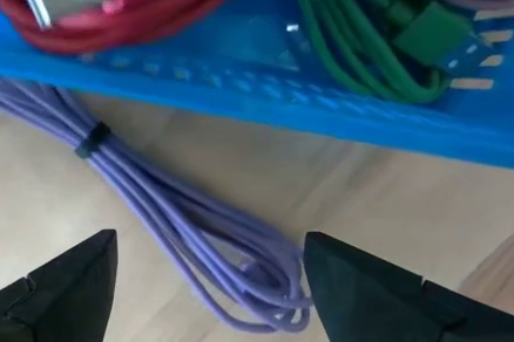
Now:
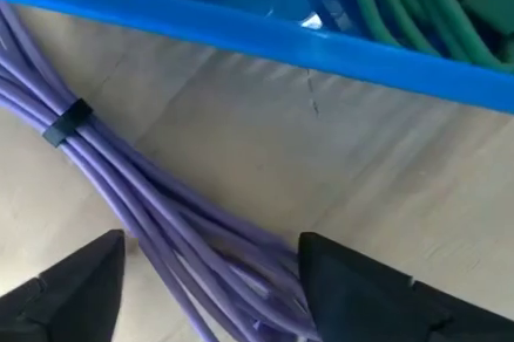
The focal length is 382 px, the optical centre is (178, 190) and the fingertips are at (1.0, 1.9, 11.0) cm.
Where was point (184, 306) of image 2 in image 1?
[187, 274]
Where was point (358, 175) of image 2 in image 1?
[316, 175]
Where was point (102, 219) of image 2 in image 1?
[116, 210]
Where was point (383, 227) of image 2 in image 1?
[338, 215]
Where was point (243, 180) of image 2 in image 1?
[228, 178]
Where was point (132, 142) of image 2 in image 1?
[141, 148]
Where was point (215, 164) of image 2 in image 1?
[206, 166]
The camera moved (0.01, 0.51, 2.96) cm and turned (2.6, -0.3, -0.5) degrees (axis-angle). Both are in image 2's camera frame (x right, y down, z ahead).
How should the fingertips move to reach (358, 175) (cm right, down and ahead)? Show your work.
Match in image 1: (316, 175)
Lens distortion: small
Without the rotation = (316, 175) rotated by (-2.6, 0.3, 0.5) degrees = (318, 194)
Disparity in x = 318 - 358 = -40 px
Pixels from centre = 318 - 178 = 140 px
Depth = (focal length * move right - pixels from centre * move ahead) / disparity = (382 * 0.01 - 140 * 2.96) / (-40) = (3.82 - 414.4) / (-40) = -410.58 / (-40) = 10.3 cm
Right of the camera = (x - centre x) * depth / focal length = (358 - 178) * 10.3 / 382 = 4.9 cm
Down from the camera = (y - centre y) * depth / focal length = (175 - 190) * 10.3 / 382 = -0.4 cm
From the fingertips = (right, down, depth) - fingertips = (4.9, -0.4, 10.3) - (1.0, 1.9, 11.0) = (3.9, -2.3, -0.7) cm
Between the fingers? no
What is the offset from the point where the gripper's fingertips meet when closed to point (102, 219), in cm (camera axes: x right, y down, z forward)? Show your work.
Match in image 1: (116, 210)
Lens distortion: small
Without the rotation = (116, 210) rotated by (-2.6, 0.3, 0.5) degrees = (118, 227)
Disparity in x = 118 - 102 = 16 px
Pixels from centre = 118 - 178 = -60 px
Depth = (focal length * move right - pixels from centre * move ahead) / disparity = (382 * 0.01 - (-60) * 2.96) / 16 = (3.82 - (-177.6)) / 16 = 181.42 / 16 = 11.3 cm
Right of the camera = (x - centre x) * depth / focal length = (102 - 178) * 11.3 / 382 = -2.2 cm
Down from the camera = (y - centre y) * depth / focal length = (219 - 190) * 11.3 / 382 = 0.9 cm
From the fingertips = (right, down, depth) - fingertips = (-2.2, 0.9, 11.3) - (1.0, 1.9, 11.0) = (-3.2, -1.0, 0.3) cm
Between the fingers? maybe
